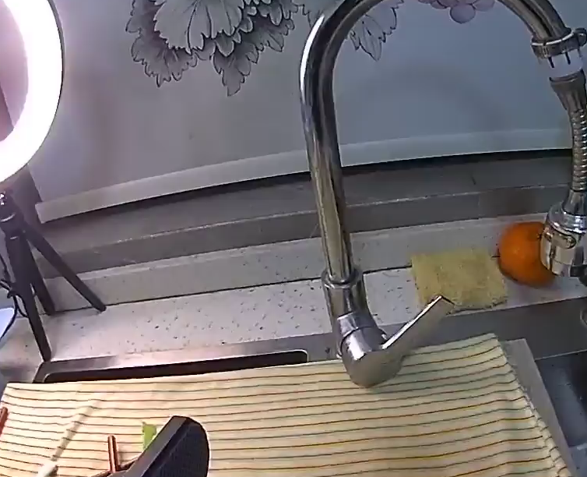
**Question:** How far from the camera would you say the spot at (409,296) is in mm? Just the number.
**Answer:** 508

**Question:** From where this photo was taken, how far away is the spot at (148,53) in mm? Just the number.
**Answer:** 504

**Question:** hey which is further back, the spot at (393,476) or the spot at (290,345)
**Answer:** spot at (290,345)

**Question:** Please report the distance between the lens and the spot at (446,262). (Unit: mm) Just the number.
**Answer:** 503

